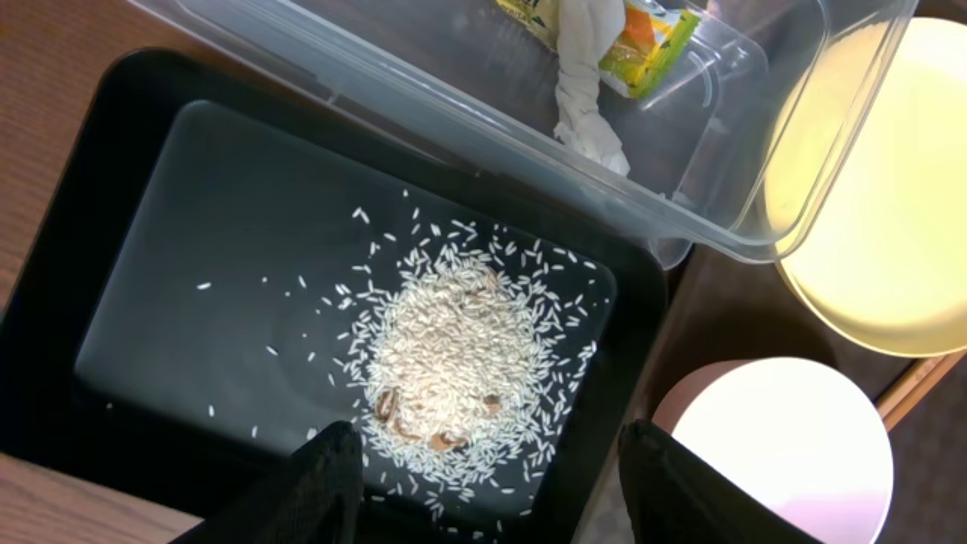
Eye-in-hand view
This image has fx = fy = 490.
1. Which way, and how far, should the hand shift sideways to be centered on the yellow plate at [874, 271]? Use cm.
That's 22.7 centimetres right.
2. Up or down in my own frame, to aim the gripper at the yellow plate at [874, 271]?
Go down.
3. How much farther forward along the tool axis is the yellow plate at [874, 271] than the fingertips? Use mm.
187 millimetres from the fingertips.
